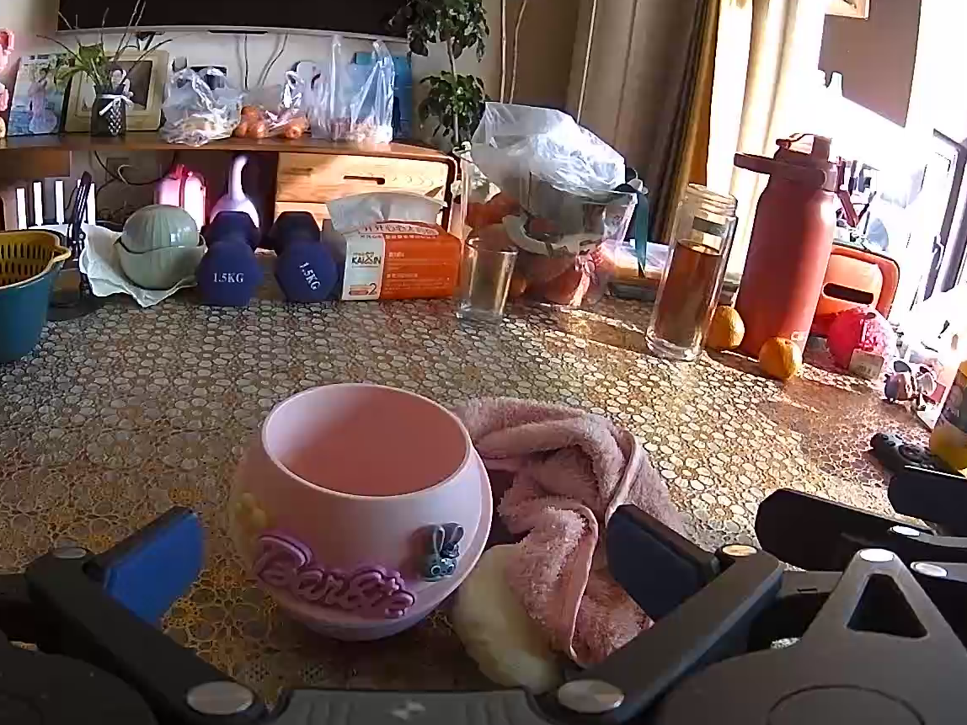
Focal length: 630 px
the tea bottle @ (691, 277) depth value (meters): 0.57
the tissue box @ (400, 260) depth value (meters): 0.64
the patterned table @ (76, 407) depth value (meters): 0.41
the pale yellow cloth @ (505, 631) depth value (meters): 0.24
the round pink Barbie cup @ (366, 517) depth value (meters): 0.21
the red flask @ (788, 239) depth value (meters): 0.59
